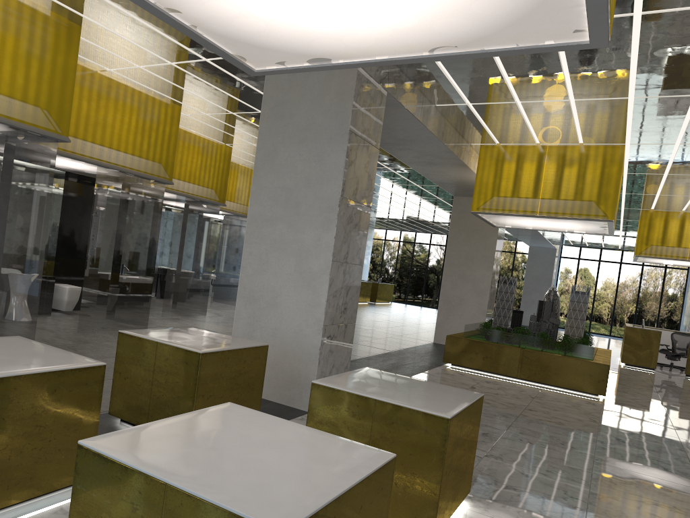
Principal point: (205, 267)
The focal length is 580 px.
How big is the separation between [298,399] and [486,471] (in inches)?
110

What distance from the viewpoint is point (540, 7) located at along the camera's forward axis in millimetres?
3782

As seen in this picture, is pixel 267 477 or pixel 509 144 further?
pixel 509 144

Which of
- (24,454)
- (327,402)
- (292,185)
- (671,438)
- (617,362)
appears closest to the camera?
(24,454)

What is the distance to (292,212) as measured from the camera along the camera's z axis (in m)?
9.23

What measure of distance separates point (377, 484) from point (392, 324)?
24.3m

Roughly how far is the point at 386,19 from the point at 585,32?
136 centimetres

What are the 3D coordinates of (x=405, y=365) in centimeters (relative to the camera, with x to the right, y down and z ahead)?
(514, 251, 1482)

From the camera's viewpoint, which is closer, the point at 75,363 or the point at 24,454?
the point at 24,454

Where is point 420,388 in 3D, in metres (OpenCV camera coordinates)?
(2.21, 1.24, 5.93)

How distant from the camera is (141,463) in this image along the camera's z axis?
9.66 feet

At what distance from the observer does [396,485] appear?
200 inches

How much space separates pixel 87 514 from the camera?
10.1 ft

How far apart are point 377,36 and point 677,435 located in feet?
35.5

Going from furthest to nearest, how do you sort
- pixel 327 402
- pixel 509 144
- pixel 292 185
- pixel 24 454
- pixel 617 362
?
pixel 617 362, pixel 509 144, pixel 292 185, pixel 327 402, pixel 24 454

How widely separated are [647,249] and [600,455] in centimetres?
1707

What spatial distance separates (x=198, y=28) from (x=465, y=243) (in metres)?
18.2

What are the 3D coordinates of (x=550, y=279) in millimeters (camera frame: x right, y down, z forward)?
(22980, 784, 38245)

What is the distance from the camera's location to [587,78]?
949 centimetres

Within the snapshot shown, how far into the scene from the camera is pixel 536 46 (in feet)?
14.3

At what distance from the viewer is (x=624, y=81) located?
9428 mm

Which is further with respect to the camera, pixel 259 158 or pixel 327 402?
pixel 259 158

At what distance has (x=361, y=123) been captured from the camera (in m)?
9.08
